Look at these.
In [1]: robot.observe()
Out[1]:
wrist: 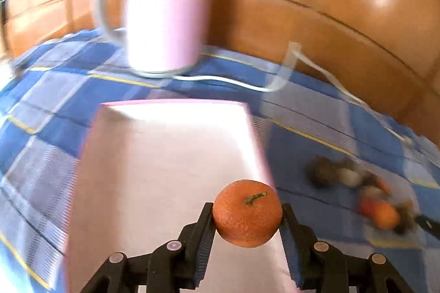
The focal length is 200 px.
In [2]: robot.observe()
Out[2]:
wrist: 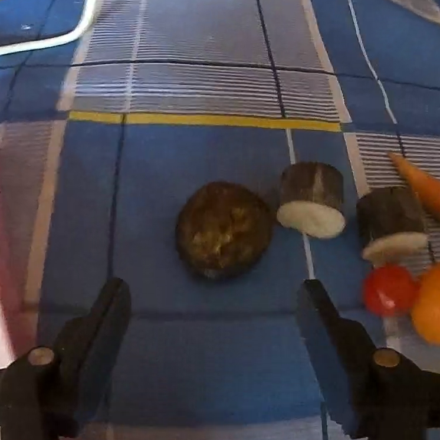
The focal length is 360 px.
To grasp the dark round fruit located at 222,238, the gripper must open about 4 cm.
